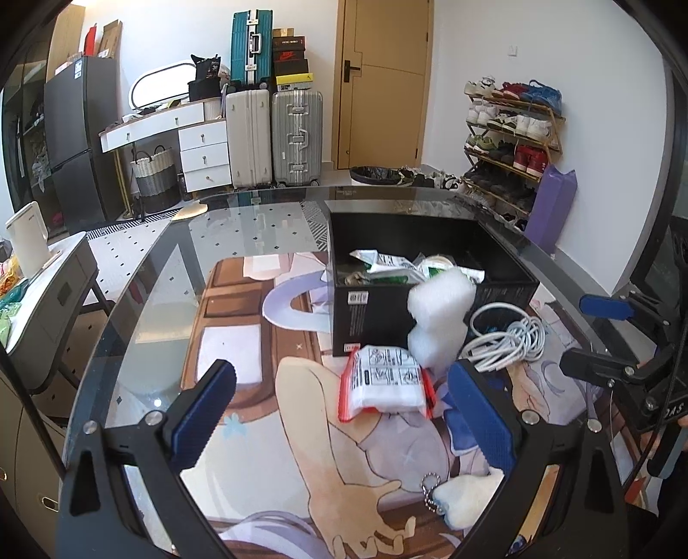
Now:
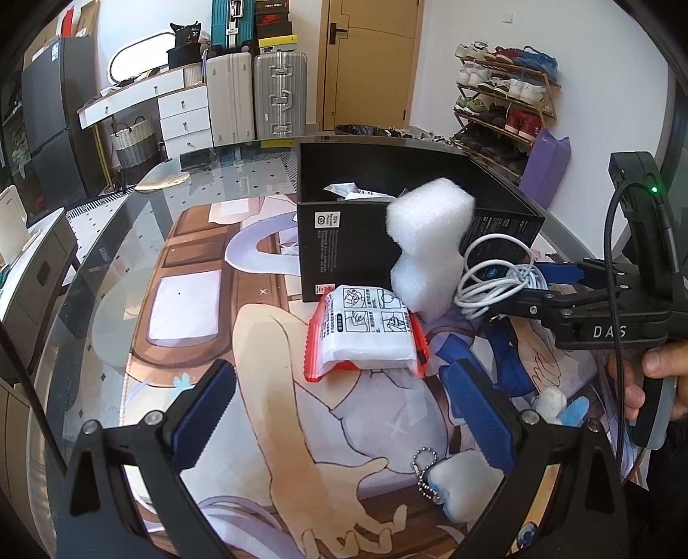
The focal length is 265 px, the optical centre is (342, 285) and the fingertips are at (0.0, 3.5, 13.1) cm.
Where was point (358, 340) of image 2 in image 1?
[381, 391]
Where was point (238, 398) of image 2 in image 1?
[281, 433]
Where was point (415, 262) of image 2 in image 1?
[427, 333]
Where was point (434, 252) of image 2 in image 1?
[443, 326]
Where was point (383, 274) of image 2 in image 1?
[401, 334]
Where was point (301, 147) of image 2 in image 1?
[331, 217]
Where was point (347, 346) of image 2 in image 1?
[372, 396]
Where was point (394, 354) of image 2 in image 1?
[408, 402]
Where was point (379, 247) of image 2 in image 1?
[398, 315]
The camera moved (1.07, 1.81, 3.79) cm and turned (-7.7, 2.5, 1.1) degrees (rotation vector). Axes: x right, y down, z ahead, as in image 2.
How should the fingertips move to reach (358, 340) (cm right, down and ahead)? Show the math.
Same point in image 1: (381, 391)
Lens distortion: too large to triangulate
Estimated depth ~ 13.0 cm
Right of the camera = (x - centre x) * depth / focal length = (358 - 342) * 13.0 / 265 = 0.8 cm
Down from the camera = (y - centre y) * depth / focal length = (340 - 285) * 13.0 / 265 = 2.7 cm
Offset = (right, down, depth) - fingertips = (0.8, 2.7, 13.0) - (0.0, 3.5, 13.1) = (0.8, -0.8, -0.1) cm
If I closed now, would that point be between the fingertips? yes
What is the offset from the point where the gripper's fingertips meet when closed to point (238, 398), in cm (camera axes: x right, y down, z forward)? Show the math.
Same point in image 1: (281, 433)
Lens distortion: too large to triangulate
Estimated depth ~ 12.7 cm
Right of the camera ~ -5.7 cm
Down from the camera ~ 6.1 cm
Offset = (right, down, depth) - fingertips = (-5.7, 6.1, 12.7) - (0.0, 3.5, 13.1) = (-5.7, 2.6, -0.4) cm
If I closed now, would that point be between the fingertips? no
